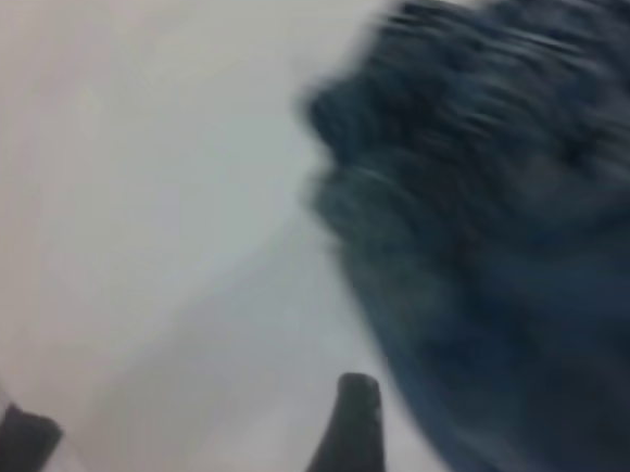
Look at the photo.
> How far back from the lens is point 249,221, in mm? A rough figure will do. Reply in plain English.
342 mm or so.
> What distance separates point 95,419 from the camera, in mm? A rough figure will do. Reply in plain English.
Approximately 401 mm.
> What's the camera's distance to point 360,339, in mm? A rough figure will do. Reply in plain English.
It's roughly 287 mm from the lens.
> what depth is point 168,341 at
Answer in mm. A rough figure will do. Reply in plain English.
That's 369 mm.
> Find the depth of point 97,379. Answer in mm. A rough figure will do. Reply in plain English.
It's about 405 mm away.
